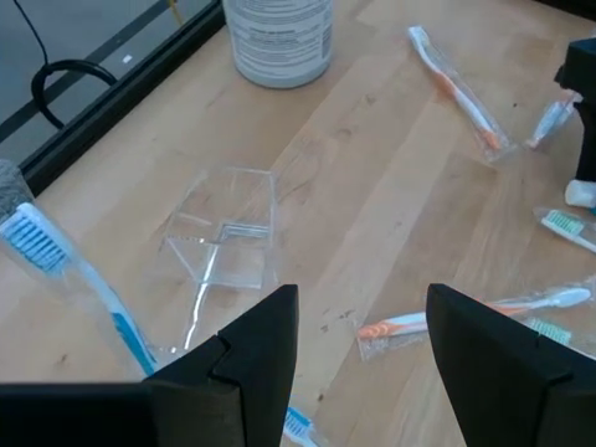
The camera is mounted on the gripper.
would 3.8in of forward travel leave the gripper short of the blue toothbrush @ (26, 230)
Answer:
no
Would you say the blue toothbrush @ (26, 230) is left or right of the gripper?
Answer:
left
how far forward must the claw go to be level with the white cap
A rough figure will do.
Answer:
10in
Can you confirm the white cap lies to the right of the end effector?
Answer:
yes
